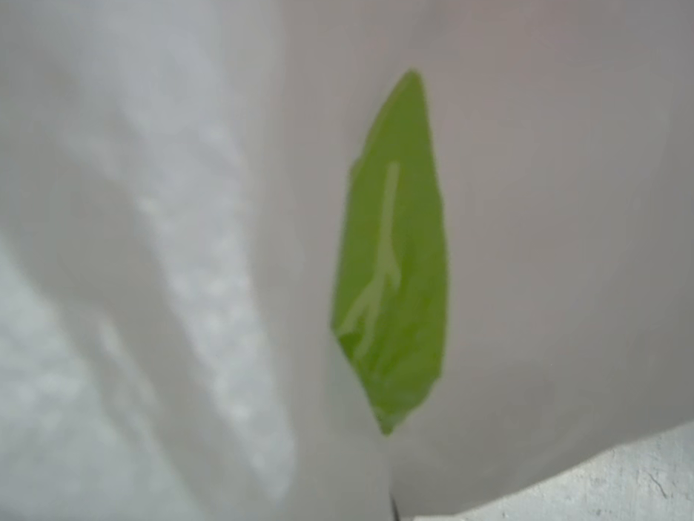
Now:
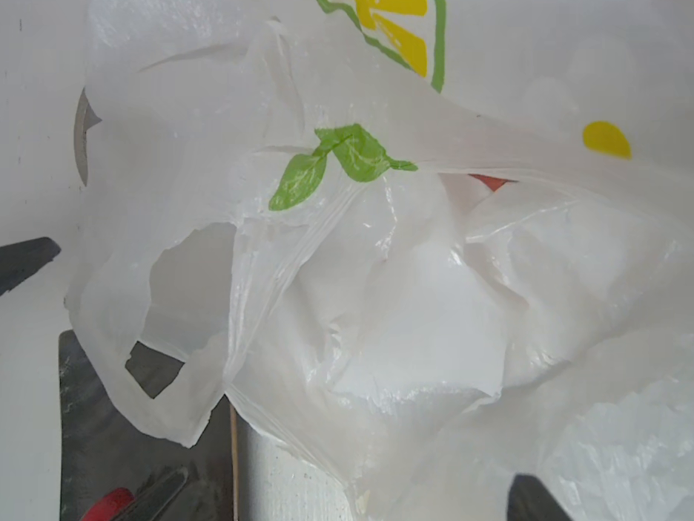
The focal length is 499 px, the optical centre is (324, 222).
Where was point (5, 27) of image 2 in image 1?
out of view
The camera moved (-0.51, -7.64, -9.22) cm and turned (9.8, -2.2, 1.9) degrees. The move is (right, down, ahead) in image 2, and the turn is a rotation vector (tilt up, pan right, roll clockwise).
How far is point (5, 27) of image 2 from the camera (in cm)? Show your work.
Match in image 1: out of view, so can't triangulate
Depth ≈ 53.6 cm
